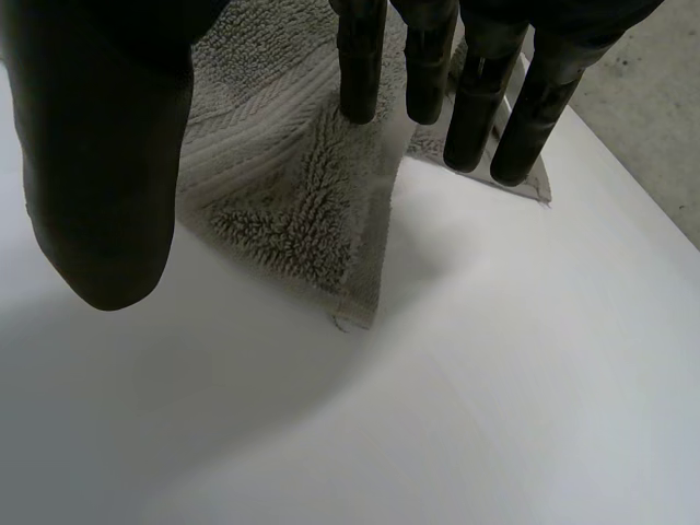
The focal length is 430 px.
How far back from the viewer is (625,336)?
0.882 feet

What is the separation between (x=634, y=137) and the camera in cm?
55.5

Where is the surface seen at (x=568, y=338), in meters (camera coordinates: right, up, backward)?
(0.119, -0.043, -0.230)

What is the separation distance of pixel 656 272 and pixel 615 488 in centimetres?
26.1

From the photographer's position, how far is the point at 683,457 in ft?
0.774

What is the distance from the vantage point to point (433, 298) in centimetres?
19.3

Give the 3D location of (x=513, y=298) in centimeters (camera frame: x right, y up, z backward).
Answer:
(8.6, -2.0, -22.1)

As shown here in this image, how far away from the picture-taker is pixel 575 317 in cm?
24.4

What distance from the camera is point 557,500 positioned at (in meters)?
0.168

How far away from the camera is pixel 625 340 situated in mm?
266

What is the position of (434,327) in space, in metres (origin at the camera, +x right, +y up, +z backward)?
(0.038, -0.029, -0.185)

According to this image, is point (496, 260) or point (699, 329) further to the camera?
point (699, 329)

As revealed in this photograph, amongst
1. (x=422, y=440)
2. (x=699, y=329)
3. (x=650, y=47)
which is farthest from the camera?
(x=650, y=47)

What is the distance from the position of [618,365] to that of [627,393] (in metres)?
0.016

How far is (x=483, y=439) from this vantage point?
0.545ft

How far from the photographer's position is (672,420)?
9.85 inches

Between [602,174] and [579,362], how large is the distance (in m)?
0.333

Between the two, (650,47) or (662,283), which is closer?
(662,283)

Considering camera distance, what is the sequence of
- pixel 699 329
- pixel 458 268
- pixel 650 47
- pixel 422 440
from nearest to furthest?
pixel 422 440 < pixel 458 268 < pixel 699 329 < pixel 650 47

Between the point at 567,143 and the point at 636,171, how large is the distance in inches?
6.67

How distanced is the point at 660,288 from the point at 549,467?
26.7cm

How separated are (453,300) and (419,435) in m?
0.069

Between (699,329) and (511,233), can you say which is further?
(699,329)
